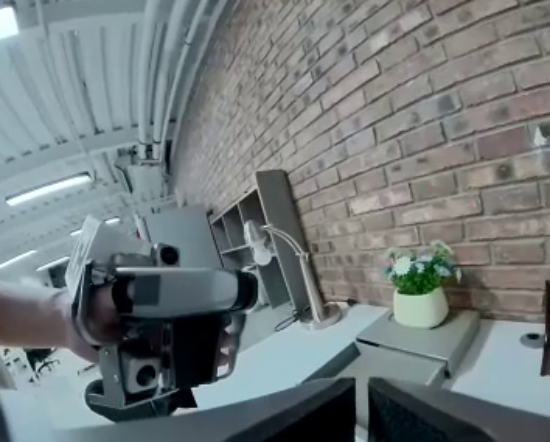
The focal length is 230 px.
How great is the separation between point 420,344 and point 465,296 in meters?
0.210

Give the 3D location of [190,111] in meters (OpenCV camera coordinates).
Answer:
(-0.837, -1.037, 2.299)

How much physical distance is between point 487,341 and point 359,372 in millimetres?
291

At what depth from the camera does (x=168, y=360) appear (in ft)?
0.606

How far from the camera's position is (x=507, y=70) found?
0.928 feet

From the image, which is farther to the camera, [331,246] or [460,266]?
[331,246]

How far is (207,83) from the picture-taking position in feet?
5.719

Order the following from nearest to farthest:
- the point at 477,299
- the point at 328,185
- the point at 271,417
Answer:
the point at 271,417
the point at 477,299
the point at 328,185

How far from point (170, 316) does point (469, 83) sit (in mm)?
614

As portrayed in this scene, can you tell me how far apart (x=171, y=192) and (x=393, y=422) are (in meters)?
4.891

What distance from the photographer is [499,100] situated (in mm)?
310

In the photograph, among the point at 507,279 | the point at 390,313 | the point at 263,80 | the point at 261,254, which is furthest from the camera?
the point at 263,80

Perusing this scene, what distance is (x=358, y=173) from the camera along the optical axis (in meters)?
0.680

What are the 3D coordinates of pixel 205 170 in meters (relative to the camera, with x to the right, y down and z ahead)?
(-0.599, -0.434, 2.135)

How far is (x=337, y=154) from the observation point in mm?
743

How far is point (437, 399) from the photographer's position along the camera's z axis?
2.19 inches

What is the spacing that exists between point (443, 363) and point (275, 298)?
0.927m

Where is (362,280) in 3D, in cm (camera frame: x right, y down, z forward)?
(29.4, 20.3, 74.8)

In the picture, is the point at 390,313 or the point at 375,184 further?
the point at 375,184

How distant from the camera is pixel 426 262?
411 millimetres

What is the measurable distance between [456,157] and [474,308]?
0.375 m

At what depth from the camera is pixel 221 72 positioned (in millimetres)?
1481

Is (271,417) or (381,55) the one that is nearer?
(271,417)
